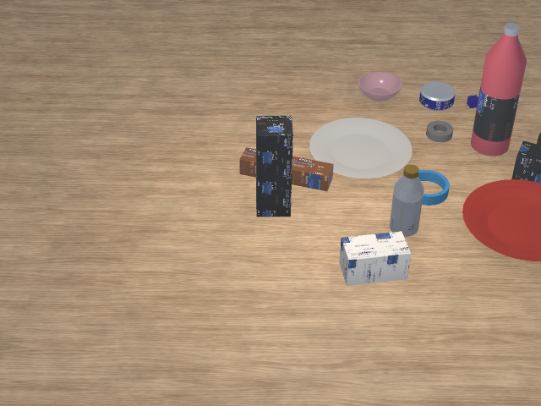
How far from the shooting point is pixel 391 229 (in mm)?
2007

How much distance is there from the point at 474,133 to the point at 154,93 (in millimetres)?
788

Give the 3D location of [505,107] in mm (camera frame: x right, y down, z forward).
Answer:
(520, -210, 2130)

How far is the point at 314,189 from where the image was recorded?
211.3cm

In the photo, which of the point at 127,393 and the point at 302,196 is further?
the point at 302,196

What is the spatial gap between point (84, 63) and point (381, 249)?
3.445 feet

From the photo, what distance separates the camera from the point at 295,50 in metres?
2.57

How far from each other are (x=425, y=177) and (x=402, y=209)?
0.21 m

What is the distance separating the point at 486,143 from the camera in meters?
2.20

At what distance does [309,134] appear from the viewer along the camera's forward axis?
227.3 centimetres

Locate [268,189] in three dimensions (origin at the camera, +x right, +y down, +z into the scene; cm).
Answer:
(-0.4, -2.7, 199.2)

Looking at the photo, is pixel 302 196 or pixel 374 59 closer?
pixel 302 196

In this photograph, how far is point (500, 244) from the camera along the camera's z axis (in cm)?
196.7

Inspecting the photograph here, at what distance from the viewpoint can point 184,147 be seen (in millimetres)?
2227

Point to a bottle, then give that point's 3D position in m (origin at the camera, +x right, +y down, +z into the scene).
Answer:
[407,202], at (0.274, -0.001, 1.938)

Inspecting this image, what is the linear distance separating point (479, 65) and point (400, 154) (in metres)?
0.48

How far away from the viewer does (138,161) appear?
7.162 feet

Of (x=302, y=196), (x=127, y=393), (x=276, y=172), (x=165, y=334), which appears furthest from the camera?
(x=302, y=196)
